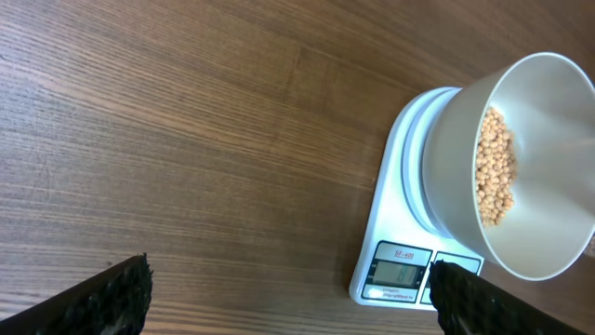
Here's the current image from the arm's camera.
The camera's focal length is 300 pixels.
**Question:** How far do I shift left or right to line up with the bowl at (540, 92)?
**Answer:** 0.210 metres right

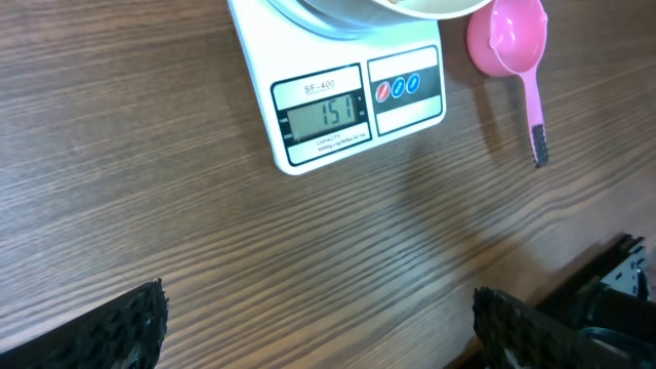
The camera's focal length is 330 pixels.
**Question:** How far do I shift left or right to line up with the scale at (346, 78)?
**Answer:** 0.012 metres right

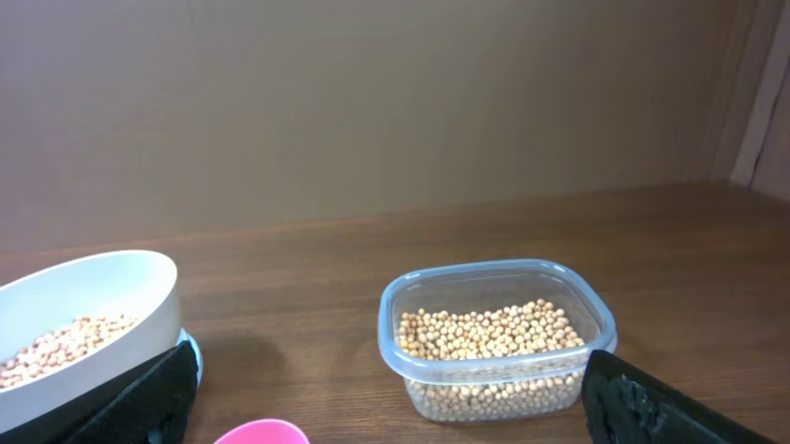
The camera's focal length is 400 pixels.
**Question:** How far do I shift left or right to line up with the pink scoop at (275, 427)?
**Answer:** 0.078 metres left

